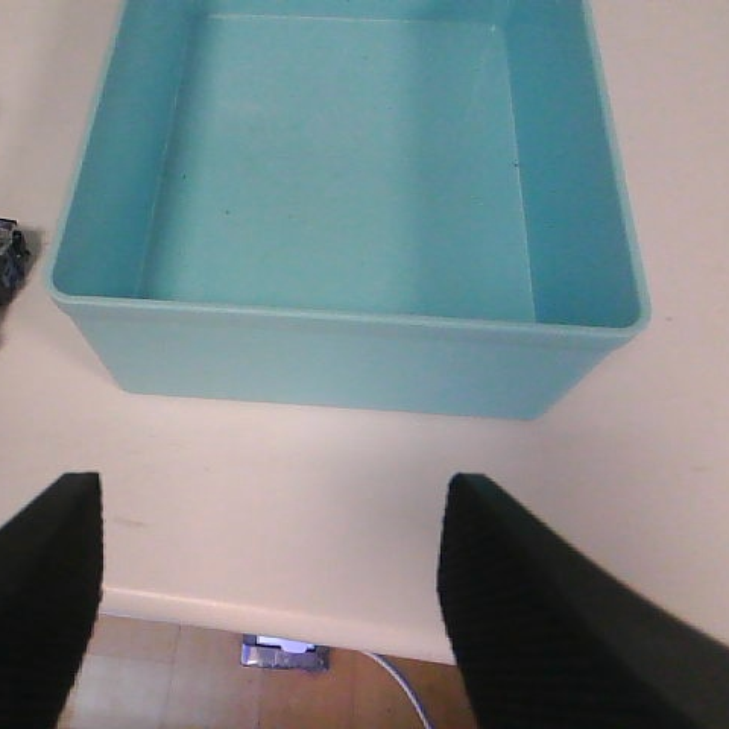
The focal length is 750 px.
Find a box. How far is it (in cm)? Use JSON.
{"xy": [353, 204], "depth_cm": 44.3}
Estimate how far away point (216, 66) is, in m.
0.50
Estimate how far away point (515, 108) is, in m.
0.47
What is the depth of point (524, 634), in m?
0.09
